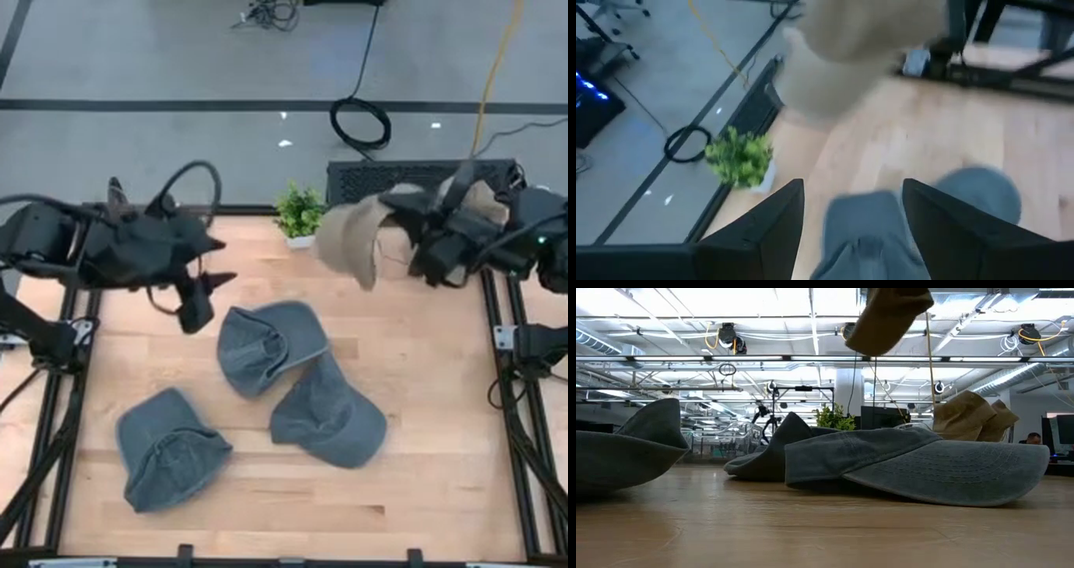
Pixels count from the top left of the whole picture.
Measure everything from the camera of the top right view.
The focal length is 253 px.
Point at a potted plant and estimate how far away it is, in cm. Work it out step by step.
Position in the image: (740, 156)
Edge pixels: (704, 149), (768, 165)
Span in the image = √((768 - 704)² + (165 - 149)²) = 66 px
Physical span ≈ 11.5 cm
Depth = focal length · physical span / span in the image = 253 · 11.5 / 66 = 44.1 cm
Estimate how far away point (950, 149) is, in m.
0.56
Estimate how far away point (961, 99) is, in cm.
62.8
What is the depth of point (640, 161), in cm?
175.9
